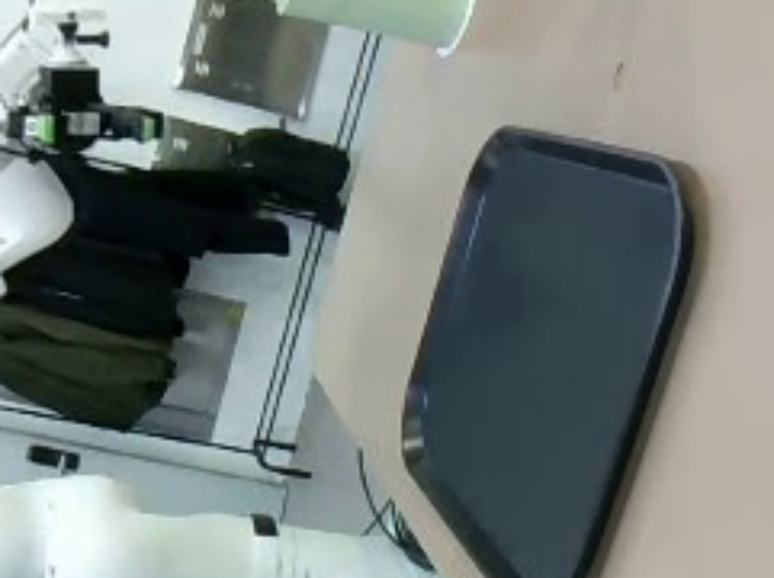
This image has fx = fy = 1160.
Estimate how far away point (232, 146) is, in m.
4.28
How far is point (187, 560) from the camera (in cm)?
110.1
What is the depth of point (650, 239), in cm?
59.8
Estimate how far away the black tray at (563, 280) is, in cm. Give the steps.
Actual size ≈ 26.6 cm
Edges: (481, 566), (602, 146)
Size in pixels = √((602 − 481)² + (566 − 146)²) = 437 px
Distance from the camera = focal length × actual size / size in pixels = 1160 × 26.6 / 437 = 70.6 cm
